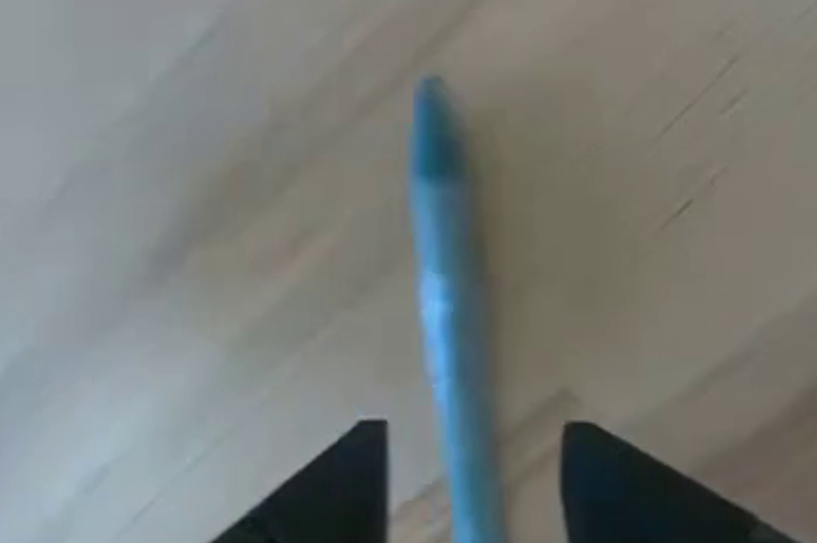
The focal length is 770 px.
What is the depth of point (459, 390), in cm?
12.8
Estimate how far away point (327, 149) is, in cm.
11.8
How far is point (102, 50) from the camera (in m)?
0.115
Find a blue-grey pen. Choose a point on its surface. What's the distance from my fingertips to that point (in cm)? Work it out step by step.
Where the fingertips would meet: pixel (489, 462), depth: about 11.0 cm
Blue-grey pen: pixel (454, 345), depth: about 12.6 cm
Forward = object depth - fingertip depth = 12.6 - 11.0 = 1.6 cm
Right of the fingertips: about -0.4 cm
Down from the fingertips: about -1.6 cm
Straight-line distance = sqrt(forward^2 + right^2 + down^2) = sqrt(1.6^2 + (-0.4)^2 + (-1.6)^2) = 2.3 cm
